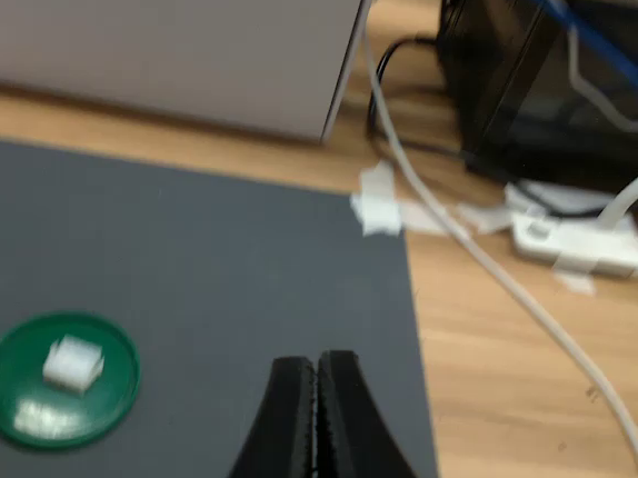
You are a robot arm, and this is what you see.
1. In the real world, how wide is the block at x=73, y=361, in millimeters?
32 millimeters.
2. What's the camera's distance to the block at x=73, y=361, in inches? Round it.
15 inches.
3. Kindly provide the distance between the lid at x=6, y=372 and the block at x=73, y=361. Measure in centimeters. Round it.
4 centimeters.
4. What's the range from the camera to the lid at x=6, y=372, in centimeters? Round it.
38 centimeters.
